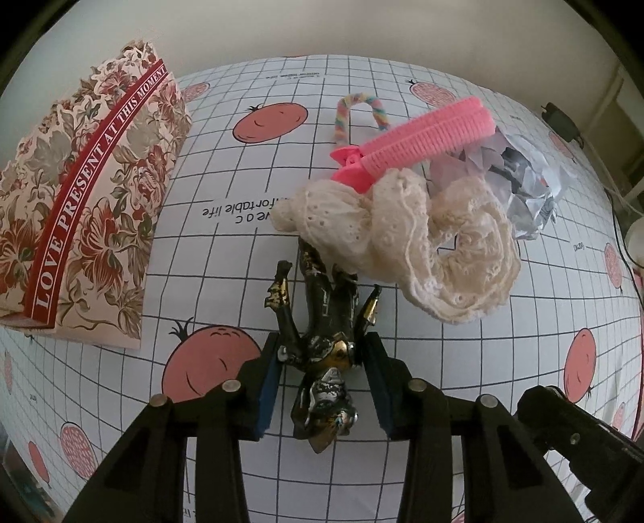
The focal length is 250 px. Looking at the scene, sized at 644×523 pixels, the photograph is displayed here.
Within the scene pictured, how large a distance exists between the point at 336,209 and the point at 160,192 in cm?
15.4

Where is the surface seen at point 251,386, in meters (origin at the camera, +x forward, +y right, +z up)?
(0.080, -0.025, -0.039)

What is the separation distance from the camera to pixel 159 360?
0.407 ft

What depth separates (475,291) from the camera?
0.08 metres

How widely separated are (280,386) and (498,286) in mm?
116

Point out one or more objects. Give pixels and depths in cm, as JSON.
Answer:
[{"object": "worktop", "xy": [389, 80], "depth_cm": 22.3}]

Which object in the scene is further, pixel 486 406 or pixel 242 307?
pixel 242 307

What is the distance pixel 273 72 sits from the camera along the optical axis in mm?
235

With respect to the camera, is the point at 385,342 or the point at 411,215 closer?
the point at 411,215

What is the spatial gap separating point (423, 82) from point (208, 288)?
340 mm

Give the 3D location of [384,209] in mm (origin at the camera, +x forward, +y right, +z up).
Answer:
(89, 24, 25)

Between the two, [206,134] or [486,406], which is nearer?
[486,406]

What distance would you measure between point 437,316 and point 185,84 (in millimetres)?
430

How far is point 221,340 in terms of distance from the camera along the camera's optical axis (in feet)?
0.42

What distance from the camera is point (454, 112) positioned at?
9.5cm

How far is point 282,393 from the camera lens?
0.12 m

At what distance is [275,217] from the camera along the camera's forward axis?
10.4cm

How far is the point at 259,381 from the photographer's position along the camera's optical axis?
3.28 inches
